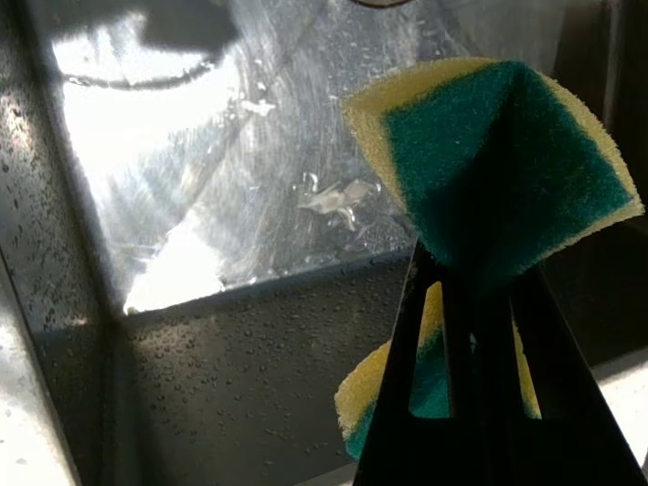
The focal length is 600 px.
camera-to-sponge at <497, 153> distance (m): 0.094
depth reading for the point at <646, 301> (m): 0.431
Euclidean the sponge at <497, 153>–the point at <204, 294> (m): 0.403
